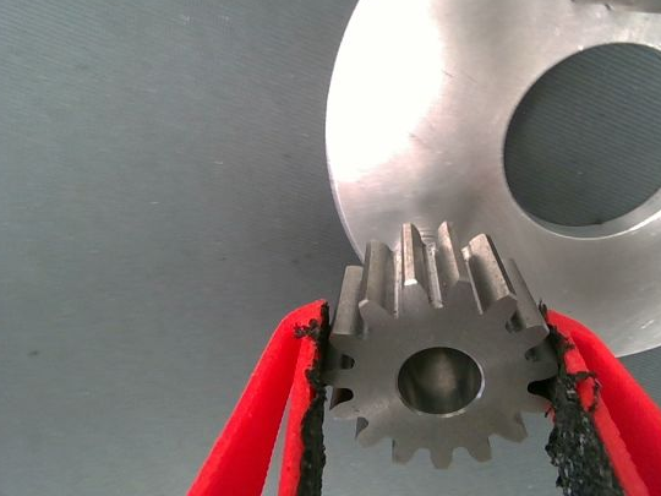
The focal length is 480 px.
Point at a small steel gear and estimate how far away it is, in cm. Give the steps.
Position in the image: (446, 323)
Endpoints: (335, 321), (555, 374)
Size in pixels = √((555 - 335)² + (374 - 321)²) = 226 px
True size ≈ 4.0 cm
Distance from the camera = focal length · true size / size in pixels = 480 · 4.0 / 226 = 8.5 cm
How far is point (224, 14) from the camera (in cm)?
11.3
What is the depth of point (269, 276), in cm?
14.3
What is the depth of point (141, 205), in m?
0.134
